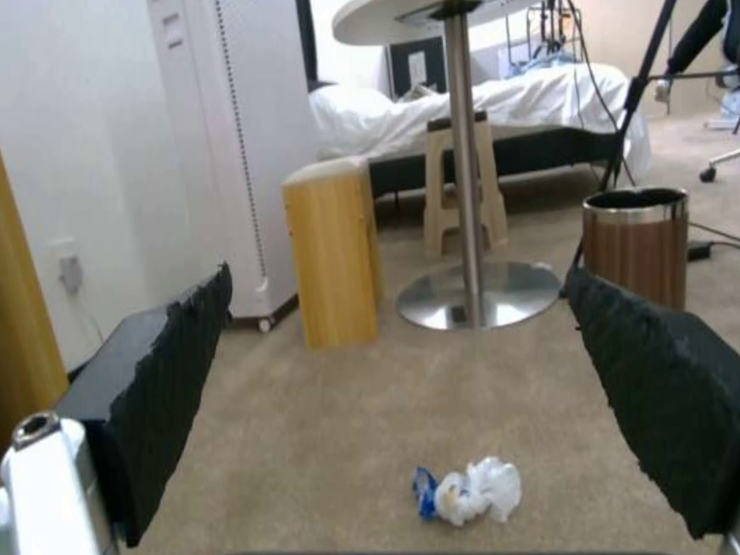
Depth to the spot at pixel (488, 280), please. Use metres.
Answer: 1.54 m
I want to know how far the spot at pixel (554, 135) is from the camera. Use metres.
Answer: 2.28 m
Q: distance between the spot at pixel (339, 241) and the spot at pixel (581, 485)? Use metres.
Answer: 0.83 m
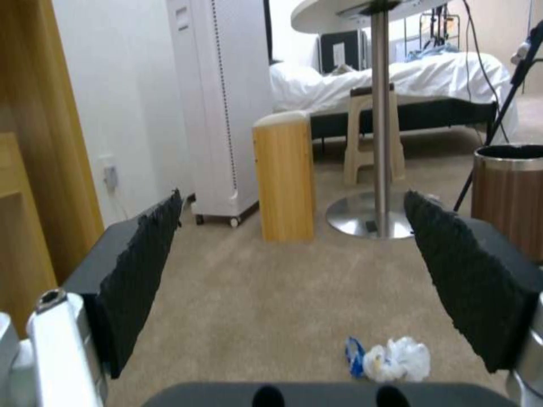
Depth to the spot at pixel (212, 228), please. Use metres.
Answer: 1.58 m
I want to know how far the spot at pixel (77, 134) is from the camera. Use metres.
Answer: 0.67 m
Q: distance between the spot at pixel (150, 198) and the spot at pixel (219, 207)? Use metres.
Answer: 0.53 m
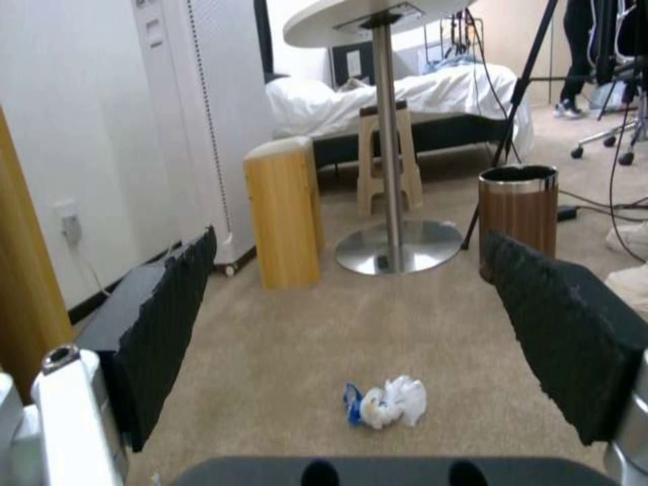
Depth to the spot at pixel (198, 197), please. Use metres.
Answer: 1.53 m
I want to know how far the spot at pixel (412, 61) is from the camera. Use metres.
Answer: 5.01 m
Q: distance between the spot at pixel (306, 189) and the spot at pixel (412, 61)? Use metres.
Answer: 4.40 m
